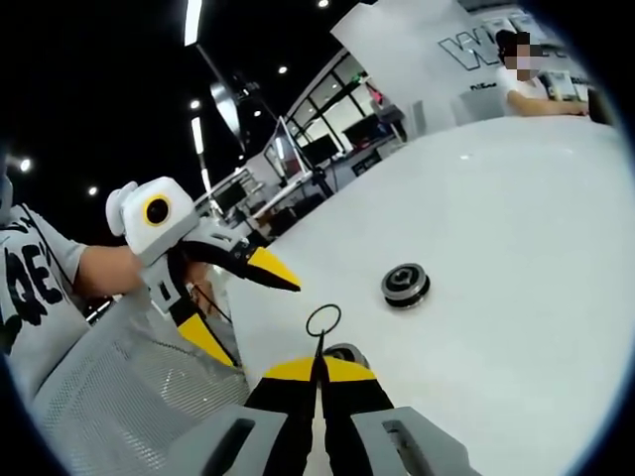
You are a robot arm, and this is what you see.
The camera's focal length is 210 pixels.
- Which is closer: pixel column 303, row 210, pixel column 373, row 221?
= pixel column 373, row 221
- pixel column 367, row 342 or pixel column 284, row 321 nearer to camera
= pixel column 367, row 342
- What's the distance to pixel column 459, row 205 from the camera position? In millimetres, please. No need to be exact.
= 239
- Find the distance between pixel column 249, row 284 and the camera. In millimetres, please. No need to be exact.
= 453
- Distance of pixel column 408, row 244 from the lens? In millimetres, please. No need to be exact.
= 243
- Between pixel column 303, row 210 and pixel column 373, row 221, what's the distance? In millimetres, please. No need to be exact.
= 2525
